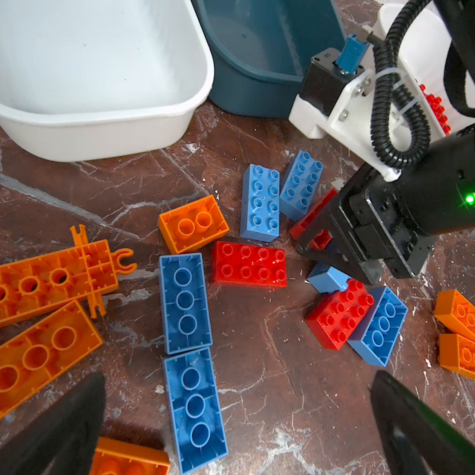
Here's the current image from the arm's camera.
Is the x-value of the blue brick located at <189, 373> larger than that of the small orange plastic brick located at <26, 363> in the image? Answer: Yes.
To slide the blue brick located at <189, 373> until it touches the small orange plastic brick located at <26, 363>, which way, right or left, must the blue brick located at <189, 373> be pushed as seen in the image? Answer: Left.
